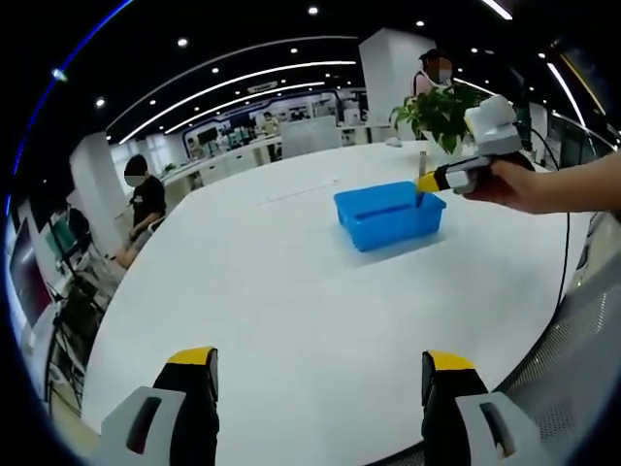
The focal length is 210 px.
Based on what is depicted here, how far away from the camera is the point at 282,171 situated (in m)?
0.800

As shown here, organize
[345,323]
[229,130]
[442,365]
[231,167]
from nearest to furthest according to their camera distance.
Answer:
[442,365] < [345,323] < [231,167] < [229,130]

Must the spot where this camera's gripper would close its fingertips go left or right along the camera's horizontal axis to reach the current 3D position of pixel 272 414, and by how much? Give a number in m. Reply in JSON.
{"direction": "left", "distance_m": 0.050}

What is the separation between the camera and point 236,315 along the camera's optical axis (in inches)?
9.99

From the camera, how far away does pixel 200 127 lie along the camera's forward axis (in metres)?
3.817

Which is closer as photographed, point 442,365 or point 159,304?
point 442,365

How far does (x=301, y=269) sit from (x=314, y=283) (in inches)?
1.55

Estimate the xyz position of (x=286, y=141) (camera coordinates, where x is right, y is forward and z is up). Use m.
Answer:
(-0.261, 1.420, 0.856)

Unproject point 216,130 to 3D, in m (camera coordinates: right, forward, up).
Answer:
(-2.460, 3.799, 2.866)

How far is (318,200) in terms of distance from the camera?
0.497 m

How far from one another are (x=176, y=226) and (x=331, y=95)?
197.21 inches

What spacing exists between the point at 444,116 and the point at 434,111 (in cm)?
6.2

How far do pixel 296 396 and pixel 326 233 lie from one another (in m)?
0.275

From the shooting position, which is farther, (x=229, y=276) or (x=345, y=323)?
(x=229, y=276)

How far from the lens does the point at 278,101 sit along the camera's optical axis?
152.74 inches

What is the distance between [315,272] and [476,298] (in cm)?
23.1

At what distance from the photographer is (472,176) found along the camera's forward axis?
20.1cm

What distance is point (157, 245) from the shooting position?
0.498m

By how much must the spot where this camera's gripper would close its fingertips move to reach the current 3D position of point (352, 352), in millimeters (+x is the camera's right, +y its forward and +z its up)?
(30, 75, -47)

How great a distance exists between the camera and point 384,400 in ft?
0.470

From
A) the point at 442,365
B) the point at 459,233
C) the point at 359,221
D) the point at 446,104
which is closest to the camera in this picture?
the point at 442,365

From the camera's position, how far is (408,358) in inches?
6.75

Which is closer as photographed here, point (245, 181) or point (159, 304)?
point (159, 304)

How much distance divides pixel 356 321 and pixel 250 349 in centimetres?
12.8

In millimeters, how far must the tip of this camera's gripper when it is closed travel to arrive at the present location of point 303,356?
99

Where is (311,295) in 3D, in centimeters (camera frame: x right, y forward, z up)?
(-1.1, 26.3, -5.9)

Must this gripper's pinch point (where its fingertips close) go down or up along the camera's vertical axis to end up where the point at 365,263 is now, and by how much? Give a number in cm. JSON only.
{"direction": "up", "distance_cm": 4.0}
